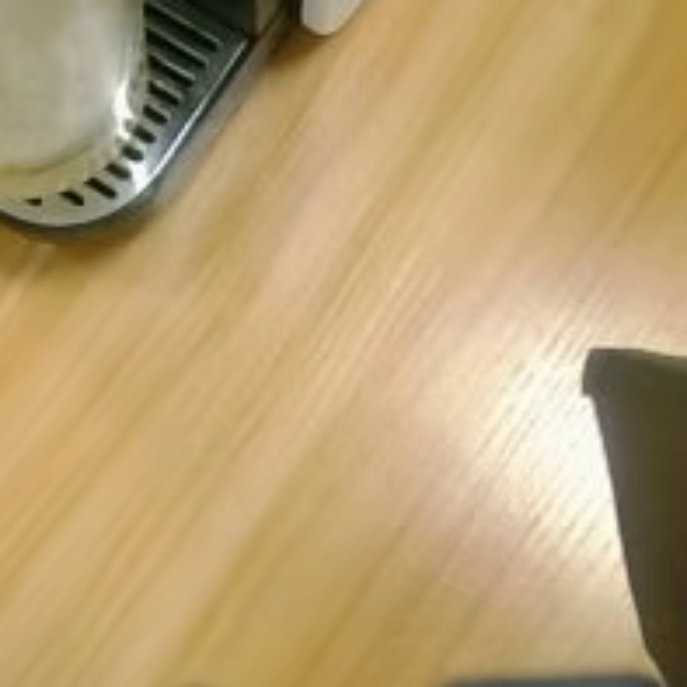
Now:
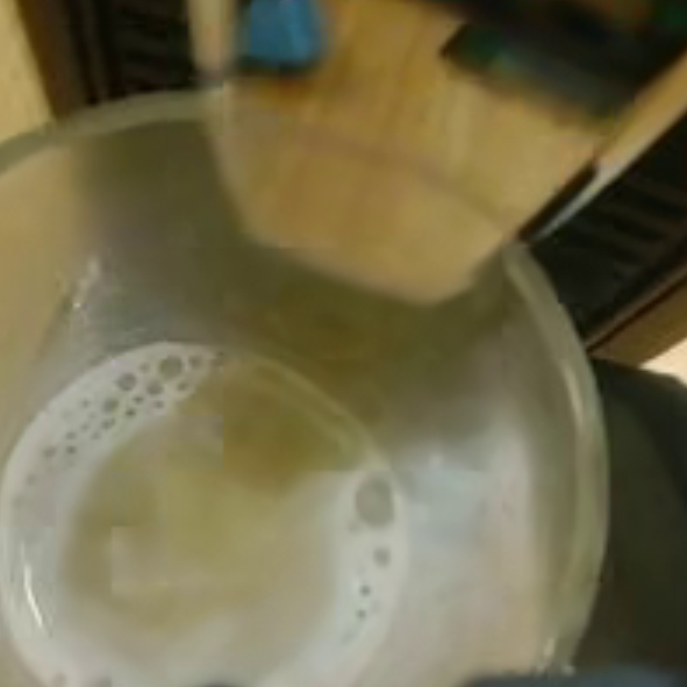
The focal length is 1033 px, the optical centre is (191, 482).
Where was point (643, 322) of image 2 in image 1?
out of view
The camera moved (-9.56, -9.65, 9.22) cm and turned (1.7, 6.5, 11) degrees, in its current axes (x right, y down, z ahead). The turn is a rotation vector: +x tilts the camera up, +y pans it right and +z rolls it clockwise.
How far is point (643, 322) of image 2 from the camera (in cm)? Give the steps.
Match in image 1: out of view, so can't triangulate
Depth ≈ 12.8 cm
